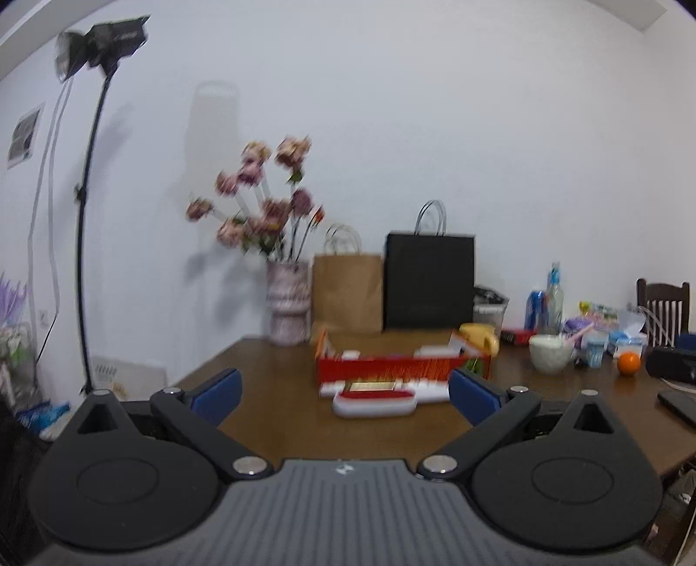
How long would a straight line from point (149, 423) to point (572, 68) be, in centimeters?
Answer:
164.9 cm.
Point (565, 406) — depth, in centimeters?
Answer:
8.0 cm.
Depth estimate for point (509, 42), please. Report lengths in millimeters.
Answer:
902 mm.
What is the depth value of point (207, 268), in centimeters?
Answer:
101.4 cm.
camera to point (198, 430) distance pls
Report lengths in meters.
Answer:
0.071 m.
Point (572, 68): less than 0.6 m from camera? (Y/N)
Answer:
N.
